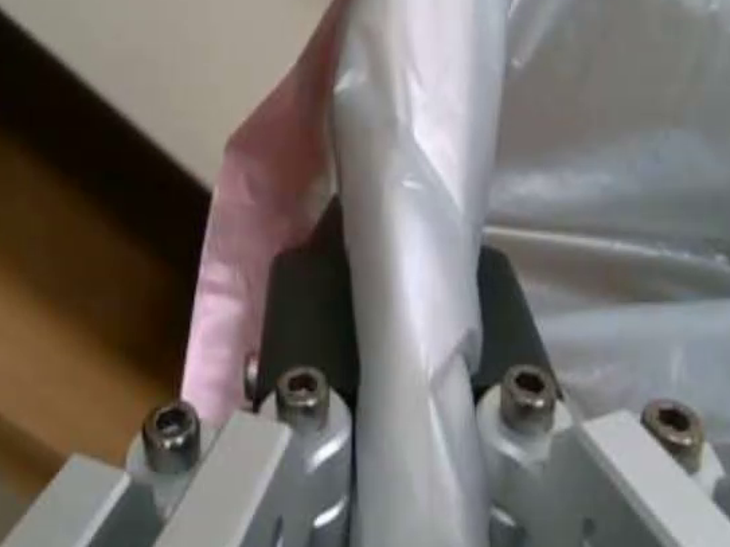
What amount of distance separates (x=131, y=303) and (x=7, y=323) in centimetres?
10.8

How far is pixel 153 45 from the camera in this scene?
29.6 centimetres

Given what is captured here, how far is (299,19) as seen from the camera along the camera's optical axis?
290 mm

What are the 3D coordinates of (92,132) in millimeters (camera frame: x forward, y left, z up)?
(615, 264, 102)

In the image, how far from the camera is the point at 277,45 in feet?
0.97

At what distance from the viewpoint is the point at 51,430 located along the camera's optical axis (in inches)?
17.62

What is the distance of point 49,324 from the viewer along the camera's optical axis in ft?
1.59

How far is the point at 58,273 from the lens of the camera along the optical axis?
20.13 inches

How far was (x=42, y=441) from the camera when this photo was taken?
44.0 centimetres

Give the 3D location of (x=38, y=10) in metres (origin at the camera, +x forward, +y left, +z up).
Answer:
(0.289, 0.151, 0.091)

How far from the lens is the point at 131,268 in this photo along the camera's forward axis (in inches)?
22.37

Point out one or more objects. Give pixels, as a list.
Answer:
- pinkish band [264, 183]
